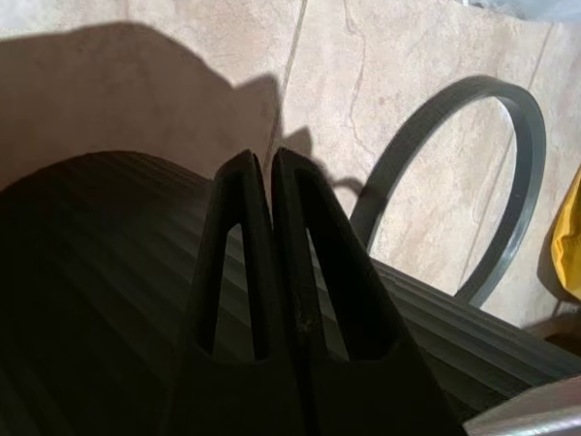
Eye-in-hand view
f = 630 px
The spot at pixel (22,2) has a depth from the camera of 25.4cm.
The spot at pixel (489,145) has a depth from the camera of 57.6cm.
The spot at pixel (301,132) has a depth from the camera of 40.5cm.
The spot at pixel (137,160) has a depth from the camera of 31.1cm.
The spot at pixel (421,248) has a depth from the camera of 56.7cm.
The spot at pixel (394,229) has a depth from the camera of 52.6cm.
